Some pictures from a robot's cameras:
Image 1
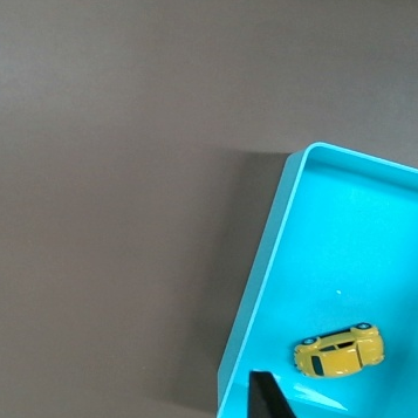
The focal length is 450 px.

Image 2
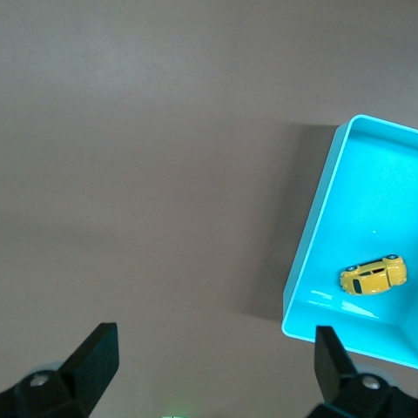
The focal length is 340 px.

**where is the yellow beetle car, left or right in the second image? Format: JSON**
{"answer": "right"}

